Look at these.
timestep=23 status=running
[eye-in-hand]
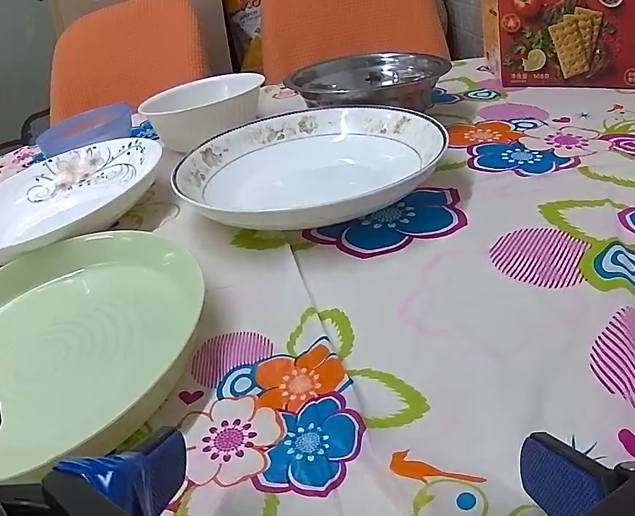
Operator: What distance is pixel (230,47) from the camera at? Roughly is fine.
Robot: 1281 mm.
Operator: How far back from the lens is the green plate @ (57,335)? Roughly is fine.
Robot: 257 mm.
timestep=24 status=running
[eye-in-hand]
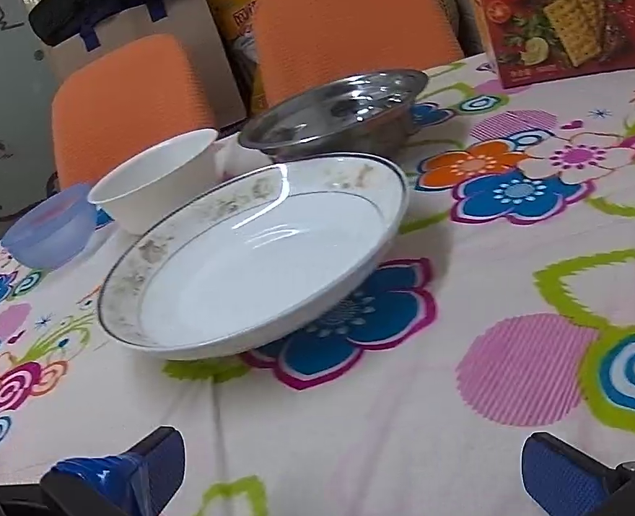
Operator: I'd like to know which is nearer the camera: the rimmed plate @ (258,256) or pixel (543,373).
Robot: Pixel (543,373).
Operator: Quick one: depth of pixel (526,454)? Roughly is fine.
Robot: 121 mm.
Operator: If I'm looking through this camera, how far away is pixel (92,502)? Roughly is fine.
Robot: 73 mm.
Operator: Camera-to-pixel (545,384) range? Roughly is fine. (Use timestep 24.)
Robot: 168 mm.
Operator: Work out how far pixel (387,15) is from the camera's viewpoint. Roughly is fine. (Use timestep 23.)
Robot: 1008 mm.
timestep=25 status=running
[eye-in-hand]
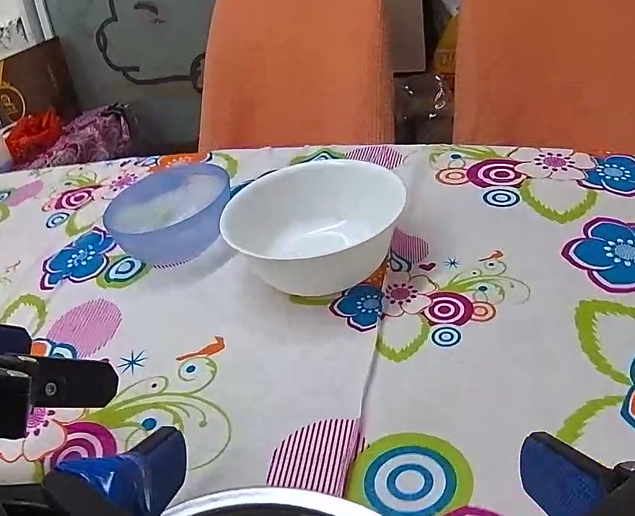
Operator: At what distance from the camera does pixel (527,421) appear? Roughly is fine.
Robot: 231 mm.
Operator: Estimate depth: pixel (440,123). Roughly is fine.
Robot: 1077 mm.
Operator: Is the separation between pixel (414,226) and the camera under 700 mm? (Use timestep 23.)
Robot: Yes.
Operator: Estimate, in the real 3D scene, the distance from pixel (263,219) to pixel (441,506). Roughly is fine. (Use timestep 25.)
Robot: 227 mm.
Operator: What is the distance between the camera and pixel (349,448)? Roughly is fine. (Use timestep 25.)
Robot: 238 mm.
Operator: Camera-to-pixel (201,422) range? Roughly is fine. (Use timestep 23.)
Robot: 195 mm.
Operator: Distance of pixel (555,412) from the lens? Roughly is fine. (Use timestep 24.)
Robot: 157 mm.
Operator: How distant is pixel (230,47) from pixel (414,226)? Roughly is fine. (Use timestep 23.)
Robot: 1147 mm.
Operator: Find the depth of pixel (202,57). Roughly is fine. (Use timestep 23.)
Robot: 976 mm.
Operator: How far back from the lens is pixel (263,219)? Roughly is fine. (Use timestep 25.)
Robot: 368 mm.
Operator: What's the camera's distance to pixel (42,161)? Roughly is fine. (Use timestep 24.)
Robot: 1547 mm.
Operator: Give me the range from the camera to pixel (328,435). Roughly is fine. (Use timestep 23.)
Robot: 179 mm.
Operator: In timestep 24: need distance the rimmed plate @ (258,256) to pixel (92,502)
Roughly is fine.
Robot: 244 mm.
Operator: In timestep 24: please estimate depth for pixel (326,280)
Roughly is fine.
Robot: 267 mm.
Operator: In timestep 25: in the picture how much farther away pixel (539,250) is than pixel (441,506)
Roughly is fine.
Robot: 126 mm.
